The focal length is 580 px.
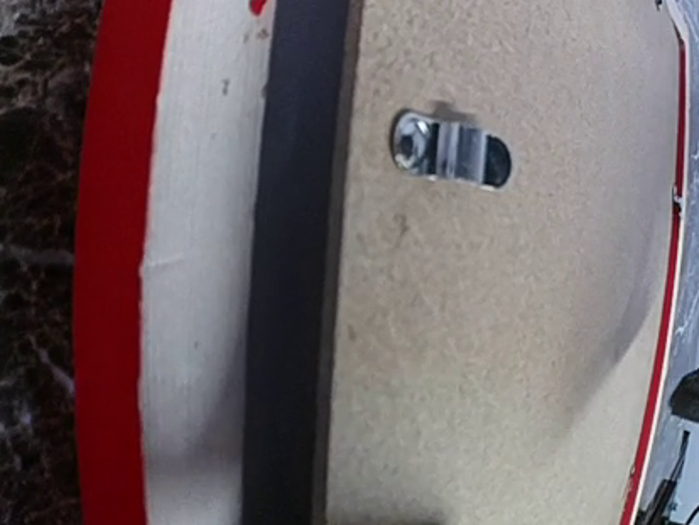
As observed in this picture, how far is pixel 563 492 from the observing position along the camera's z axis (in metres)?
0.191

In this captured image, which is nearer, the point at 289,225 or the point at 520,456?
the point at 289,225

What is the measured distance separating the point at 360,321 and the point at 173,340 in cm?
3.1

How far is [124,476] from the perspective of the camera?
63 mm

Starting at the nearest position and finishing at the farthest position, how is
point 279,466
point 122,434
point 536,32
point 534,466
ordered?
point 122,434
point 279,466
point 536,32
point 534,466

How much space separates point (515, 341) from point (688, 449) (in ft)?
2.452

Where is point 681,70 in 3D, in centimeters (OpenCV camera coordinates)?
(20.1, -11.8, 29.9)

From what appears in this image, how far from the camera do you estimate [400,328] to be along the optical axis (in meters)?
0.095

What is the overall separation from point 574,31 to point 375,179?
0.345 ft

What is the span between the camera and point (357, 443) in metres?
0.088

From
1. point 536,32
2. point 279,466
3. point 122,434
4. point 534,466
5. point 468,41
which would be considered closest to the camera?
point 122,434

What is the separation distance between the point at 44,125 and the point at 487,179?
75 millimetres

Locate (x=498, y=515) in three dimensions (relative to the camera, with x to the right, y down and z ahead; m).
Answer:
(0.040, 0.068, 0.141)

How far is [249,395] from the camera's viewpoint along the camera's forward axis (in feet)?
0.248

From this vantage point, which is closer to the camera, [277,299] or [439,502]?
[277,299]

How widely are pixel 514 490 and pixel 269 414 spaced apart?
0.098 m

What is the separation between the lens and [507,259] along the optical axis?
0.126 m

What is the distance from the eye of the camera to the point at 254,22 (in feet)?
0.220

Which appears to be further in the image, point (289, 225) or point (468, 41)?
point (468, 41)

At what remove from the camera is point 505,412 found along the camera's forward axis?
13.6 centimetres

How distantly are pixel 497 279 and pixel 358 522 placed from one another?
0.060m

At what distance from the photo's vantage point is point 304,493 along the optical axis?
0.089 metres

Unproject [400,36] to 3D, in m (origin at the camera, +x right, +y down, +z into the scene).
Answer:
(0.008, -0.036, 0.088)
